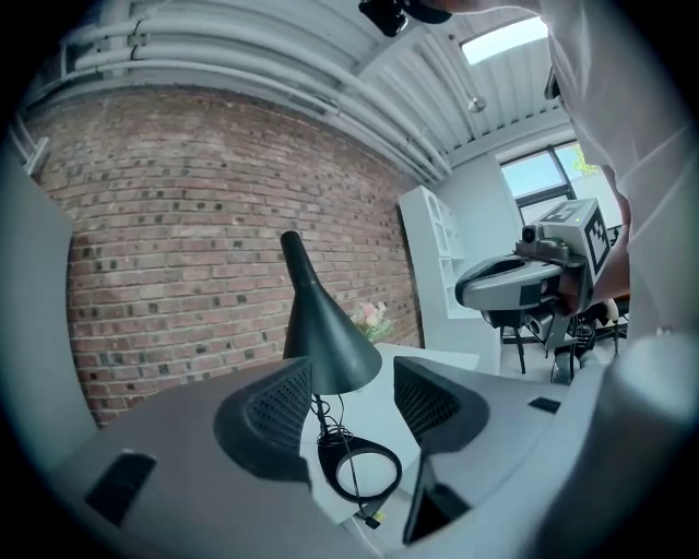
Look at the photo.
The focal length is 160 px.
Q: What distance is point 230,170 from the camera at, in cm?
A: In camera coordinates, point 230,170 has a depth of 62.2 cm.
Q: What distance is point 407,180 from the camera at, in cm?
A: In camera coordinates, point 407,180 has a depth of 192.8 cm.
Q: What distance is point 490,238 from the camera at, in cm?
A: In camera coordinates, point 490,238 has a depth of 180.6 cm.
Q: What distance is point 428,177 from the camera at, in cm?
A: In camera coordinates, point 428,177 has a depth of 212.5 cm.
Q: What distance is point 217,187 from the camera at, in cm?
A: In camera coordinates, point 217,187 has a depth of 58.2 cm.
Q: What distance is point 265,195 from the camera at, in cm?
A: In camera coordinates, point 265,195 has a depth of 73.7 cm.
